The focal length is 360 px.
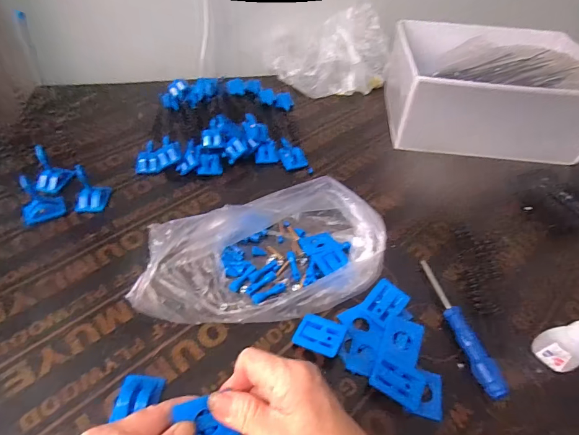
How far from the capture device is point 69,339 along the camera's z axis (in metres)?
0.348

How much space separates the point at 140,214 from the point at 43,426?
247 mm

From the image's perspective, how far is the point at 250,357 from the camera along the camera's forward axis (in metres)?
0.267

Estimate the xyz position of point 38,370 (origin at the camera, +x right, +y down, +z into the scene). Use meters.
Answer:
(-0.229, 0.139, 0.328)

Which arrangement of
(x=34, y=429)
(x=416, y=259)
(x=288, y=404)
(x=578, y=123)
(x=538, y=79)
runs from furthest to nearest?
(x=538, y=79)
(x=578, y=123)
(x=416, y=259)
(x=34, y=429)
(x=288, y=404)

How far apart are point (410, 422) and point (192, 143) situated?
455 millimetres

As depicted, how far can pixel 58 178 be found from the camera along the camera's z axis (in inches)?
19.49

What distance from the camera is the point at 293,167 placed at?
1.806ft

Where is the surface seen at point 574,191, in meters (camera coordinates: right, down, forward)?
(0.416, -0.038, 0.530)

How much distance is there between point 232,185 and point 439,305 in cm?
30.7

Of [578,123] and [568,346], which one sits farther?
[578,123]

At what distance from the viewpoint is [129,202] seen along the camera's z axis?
485mm

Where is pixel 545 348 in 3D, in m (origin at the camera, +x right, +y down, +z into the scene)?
(0.245, 0.125, 0.346)

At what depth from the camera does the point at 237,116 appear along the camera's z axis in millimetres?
628

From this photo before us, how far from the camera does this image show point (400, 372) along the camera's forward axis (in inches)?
12.94

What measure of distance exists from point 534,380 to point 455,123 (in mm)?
375

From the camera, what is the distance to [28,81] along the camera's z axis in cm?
65.9

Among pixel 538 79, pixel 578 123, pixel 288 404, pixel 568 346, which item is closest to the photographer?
pixel 288 404

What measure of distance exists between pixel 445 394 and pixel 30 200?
529 mm

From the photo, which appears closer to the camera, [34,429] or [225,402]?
[225,402]

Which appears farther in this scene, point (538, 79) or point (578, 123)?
point (538, 79)

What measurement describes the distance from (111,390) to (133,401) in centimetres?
3.3

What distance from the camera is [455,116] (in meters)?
0.563
